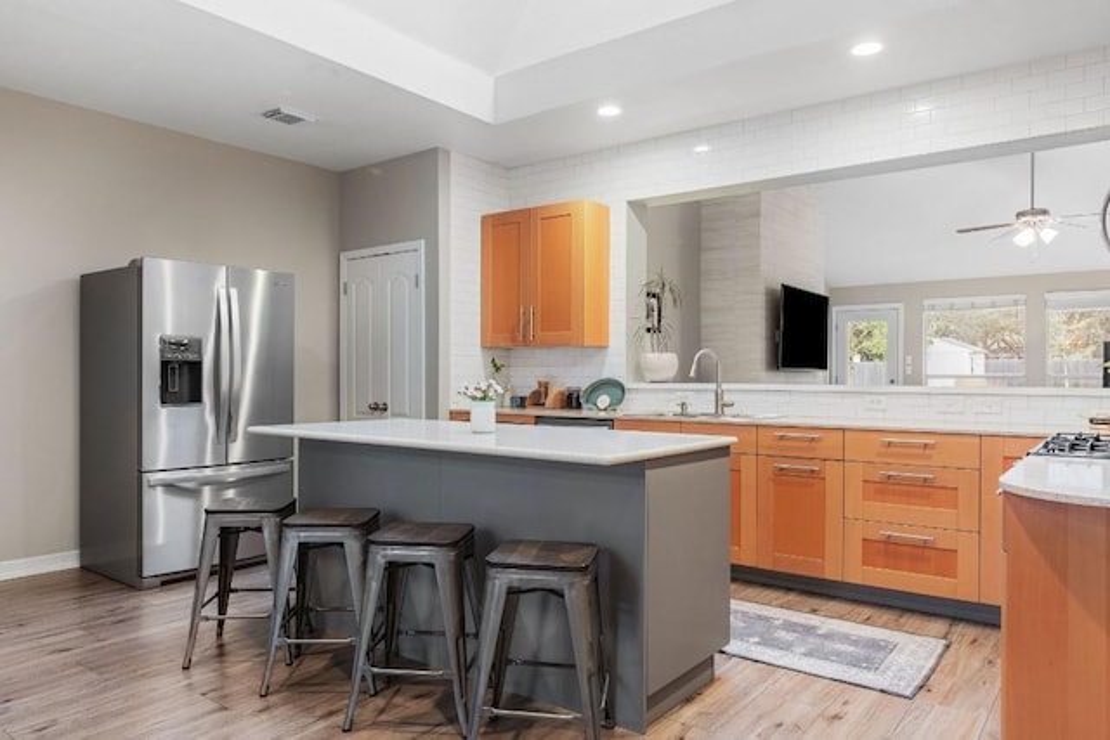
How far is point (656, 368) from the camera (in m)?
5.223
